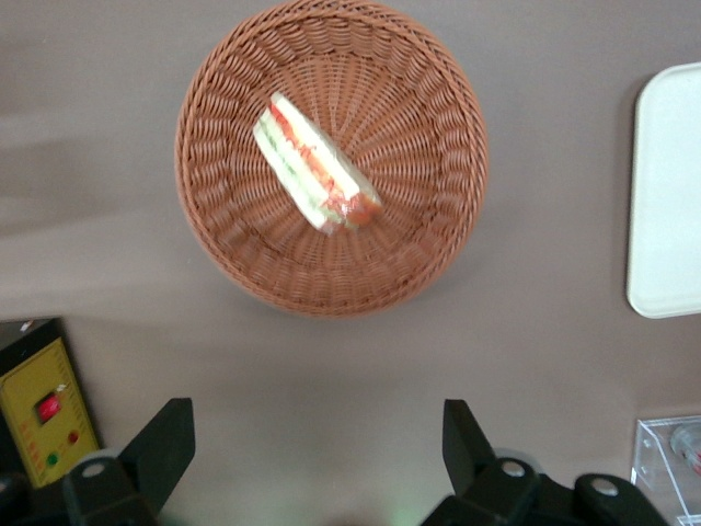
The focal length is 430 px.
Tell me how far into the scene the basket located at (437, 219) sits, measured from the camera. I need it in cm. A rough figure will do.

44 centimetres

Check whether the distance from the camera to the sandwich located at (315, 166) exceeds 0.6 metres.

Nope

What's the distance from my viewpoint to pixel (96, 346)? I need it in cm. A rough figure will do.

52 centimetres

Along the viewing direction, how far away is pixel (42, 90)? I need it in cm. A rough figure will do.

43 centimetres

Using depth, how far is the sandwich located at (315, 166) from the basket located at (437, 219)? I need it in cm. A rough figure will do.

15 centimetres

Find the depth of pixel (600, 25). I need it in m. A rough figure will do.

0.41 metres

